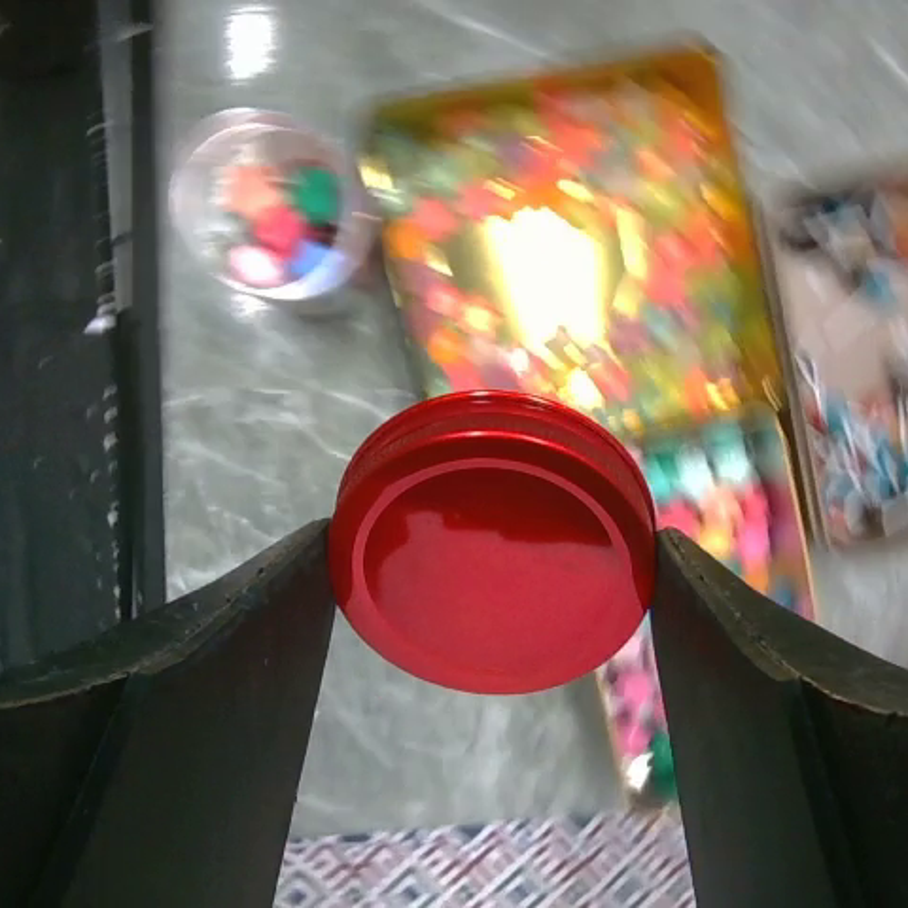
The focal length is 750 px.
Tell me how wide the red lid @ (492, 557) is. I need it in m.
0.06m.
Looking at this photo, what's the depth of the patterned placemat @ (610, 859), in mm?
424mm.
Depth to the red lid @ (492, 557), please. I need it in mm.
141mm.
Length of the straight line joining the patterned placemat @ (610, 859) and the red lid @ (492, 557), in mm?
360mm.
